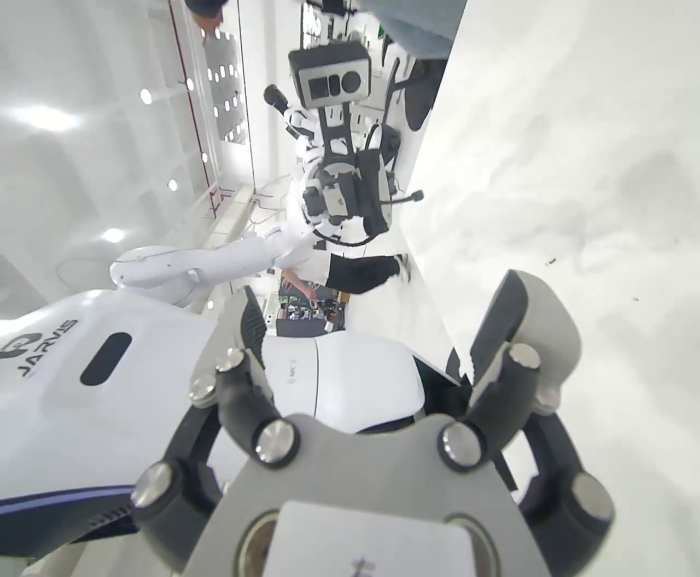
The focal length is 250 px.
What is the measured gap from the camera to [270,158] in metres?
5.689

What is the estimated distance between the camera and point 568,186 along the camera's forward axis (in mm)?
241

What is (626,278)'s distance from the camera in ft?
0.627

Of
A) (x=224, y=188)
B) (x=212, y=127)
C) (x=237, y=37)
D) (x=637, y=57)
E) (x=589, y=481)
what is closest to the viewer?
(x=589, y=481)

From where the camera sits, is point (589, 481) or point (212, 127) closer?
point (589, 481)

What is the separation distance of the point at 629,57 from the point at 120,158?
5.598 metres

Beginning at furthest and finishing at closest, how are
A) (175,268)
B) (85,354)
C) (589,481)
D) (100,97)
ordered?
(100,97), (175,268), (85,354), (589,481)

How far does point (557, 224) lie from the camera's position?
0.248 m

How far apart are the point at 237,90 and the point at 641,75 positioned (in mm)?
6544

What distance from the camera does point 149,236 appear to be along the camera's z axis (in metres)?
4.408

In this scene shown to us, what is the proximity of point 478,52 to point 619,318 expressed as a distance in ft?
1.476

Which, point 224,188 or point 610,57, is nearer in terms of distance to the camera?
point 610,57

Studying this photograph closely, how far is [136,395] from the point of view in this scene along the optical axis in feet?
0.969

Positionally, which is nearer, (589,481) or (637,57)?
(589,481)

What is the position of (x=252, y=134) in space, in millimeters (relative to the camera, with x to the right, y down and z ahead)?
(-2611, -2989, 5340)

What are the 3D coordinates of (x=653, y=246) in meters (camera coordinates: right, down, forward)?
(0.206, -0.017, 0.178)

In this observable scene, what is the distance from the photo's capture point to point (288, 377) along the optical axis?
375mm

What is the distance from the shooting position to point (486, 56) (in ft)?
1.249

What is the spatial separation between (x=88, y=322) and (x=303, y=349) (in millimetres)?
281

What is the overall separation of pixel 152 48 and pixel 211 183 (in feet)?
7.641

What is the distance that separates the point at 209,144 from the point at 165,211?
177.6 centimetres

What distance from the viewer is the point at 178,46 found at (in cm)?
434.7

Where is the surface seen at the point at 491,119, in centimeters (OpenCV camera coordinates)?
(17.7, -22.0, 35.6)
